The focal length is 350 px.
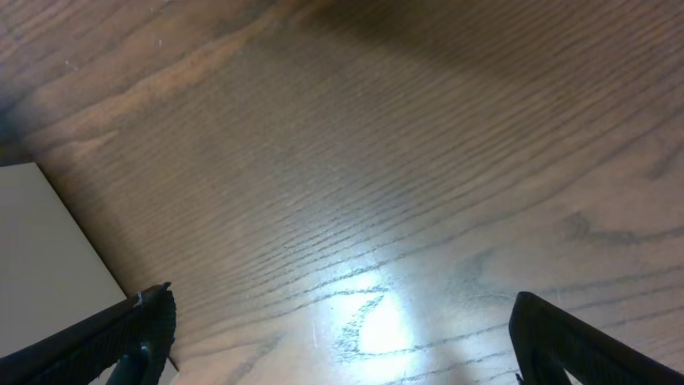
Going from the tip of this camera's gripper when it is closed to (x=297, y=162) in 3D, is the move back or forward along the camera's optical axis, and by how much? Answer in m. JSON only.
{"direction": "forward", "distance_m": 0.132}

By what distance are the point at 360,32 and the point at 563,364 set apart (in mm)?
189

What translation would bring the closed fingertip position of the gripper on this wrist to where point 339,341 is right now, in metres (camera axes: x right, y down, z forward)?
(0.001, 0.075, 0.158)

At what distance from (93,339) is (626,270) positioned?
0.906 ft

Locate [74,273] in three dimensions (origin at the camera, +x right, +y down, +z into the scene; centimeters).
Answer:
(-18.1, 5.6, 23.5)

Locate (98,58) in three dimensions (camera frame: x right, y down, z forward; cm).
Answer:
(-15.9, -8.8, 22.7)

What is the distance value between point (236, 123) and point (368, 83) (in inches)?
3.47

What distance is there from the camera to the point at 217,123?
22.7cm

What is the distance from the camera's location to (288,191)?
23.2cm

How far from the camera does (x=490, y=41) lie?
7.78 inches

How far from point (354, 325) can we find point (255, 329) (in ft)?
0.243

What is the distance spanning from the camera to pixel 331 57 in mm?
210

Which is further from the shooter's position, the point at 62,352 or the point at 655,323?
the point at 655,323

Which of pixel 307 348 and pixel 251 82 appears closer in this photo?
pixel 251 82

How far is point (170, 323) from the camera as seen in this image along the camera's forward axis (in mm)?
96

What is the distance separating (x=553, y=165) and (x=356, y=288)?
0.485 feet

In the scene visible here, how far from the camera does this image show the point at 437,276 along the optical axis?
233 mm

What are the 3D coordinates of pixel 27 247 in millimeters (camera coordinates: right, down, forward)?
(-196, 36, 216)

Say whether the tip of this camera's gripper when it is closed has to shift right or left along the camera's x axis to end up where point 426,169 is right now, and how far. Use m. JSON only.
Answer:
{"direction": "right", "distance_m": 0.055}

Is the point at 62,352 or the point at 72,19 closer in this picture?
the point at 62,352

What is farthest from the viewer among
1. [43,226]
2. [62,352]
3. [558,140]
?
[43,226]

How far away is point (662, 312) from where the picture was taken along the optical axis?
221mm

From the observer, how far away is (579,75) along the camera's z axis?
0.196 meters

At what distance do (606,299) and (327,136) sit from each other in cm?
21.0

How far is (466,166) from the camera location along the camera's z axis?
0.215 meters

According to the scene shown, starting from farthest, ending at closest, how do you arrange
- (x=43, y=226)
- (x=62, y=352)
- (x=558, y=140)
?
(x=43, y=226) → (x=558, y=140) → (x=62, y=352)

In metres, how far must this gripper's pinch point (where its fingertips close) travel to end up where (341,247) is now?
0.141
